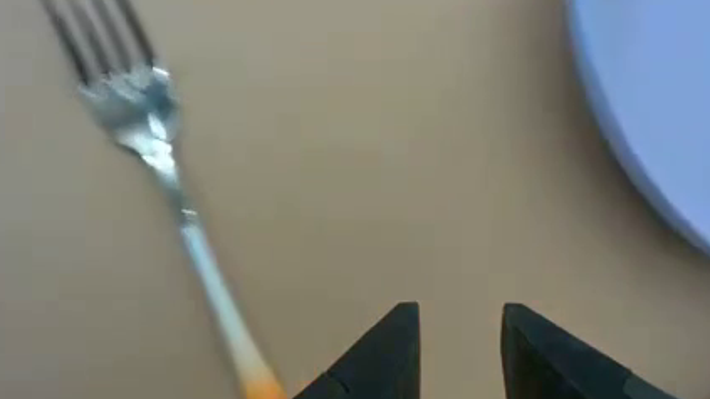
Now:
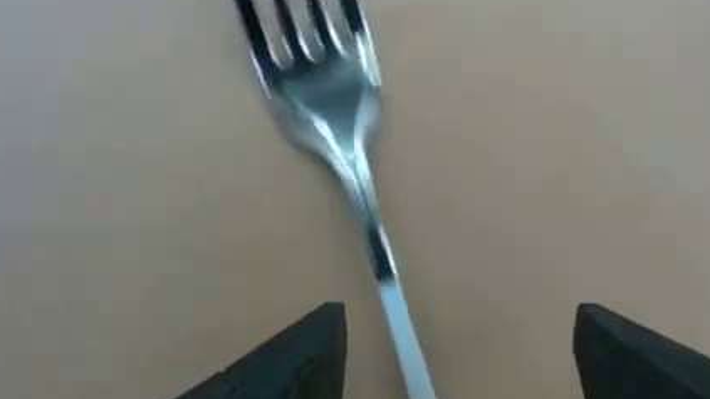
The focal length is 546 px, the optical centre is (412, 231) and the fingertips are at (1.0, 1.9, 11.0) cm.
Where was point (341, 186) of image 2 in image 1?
[151, 171]
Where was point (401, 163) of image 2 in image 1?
[198, 152]
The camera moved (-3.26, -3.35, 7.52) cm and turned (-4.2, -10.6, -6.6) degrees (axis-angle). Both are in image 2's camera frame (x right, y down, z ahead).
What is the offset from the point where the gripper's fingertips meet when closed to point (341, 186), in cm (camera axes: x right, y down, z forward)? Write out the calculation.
Match in image 1: (151, 171)
Lens distortion: small
Without the rotation = (151, 171) rotated by (4.2, 10.6, 6.6) degrees = (274, 113)
Shift in y = 113 − 186 = -73 px
Pixels from centre = 113 − 231 = -118 px
Depth = (focal length × move down − pixels from centre × move ahead) ÷ shift = (546 × (-3.35) − (-118) × 7.52) ÷ (-73) = (-1829.1 − (-887.36)) ÷ (-73) = -941.74 ÷ (-73) = 12.9 cm
Right of the camera = (x − centre x) × depth ÷ focal length = (341 − 412) × 12.9 ÷ 546 = -1.7 cm
Down from the camera = (y − centre y) × depth ÷ focal length = (186 − 231) × 12.9 ÷ 546 = -1.1 cm
Offset = (right, down, depth) − fingertips = (-1.7, -1.1, 12.9) − (1.0, 1.9, 11.0) = (-2.7, -3.0, 1.9) cm
Between the fingers? no
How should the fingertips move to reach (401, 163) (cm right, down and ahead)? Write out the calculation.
Match in image 1: (198, 152)
Lens distortion: small
Without the rotation = (198, 152) rotated by (4.2, 10.6, 6.6) degrees = (318, 98)
Shift in x = 318 − 401 = -83 px
Pixels from centre = 318 − 412 = -94 px
Depth = (focal length × move right − pixels from centre × move ahead) ÷ shift = (546 × (-3.26) − (-94) × 7.52) ÷ (-83) = (-1779.96 − (-706.88)) ÷ (-83) = -1073.08 ÷ (-83) = 12.9 cm
Right of the camera = (x − centre x) × depth ÷ focal length = (401 − 412) × 12.9 ÷ 546 = -0.3 cm
Down from the camera = (y − centre y) × depth ÷ focal length = (163 − 231) × 12.9 ÷ 546 = -1.6 cm
Offset = (right, down, depth) − fingertips = (-0.3, -1.6, 12.9) − (1.0, 1.9, 11.0) = (-1.3, -3.5, 1.9) cm
Between the fingers? no
